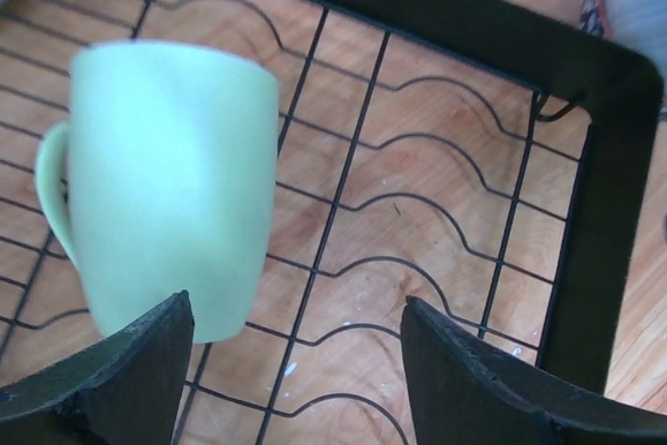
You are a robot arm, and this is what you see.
Seen from the camera, to align the gripper with the pale-green mug at (161,148), should I move the pale-green mug at (161,148) right or left?

right

To slide the dish rack at (467,134) away from the centre of the photo, which side of it should you push on, left or right?

left

If I widen the canvas only on the side where the pale-green mug at (161,148) lies relative to the gripper, do I extend the left or right edge?

left

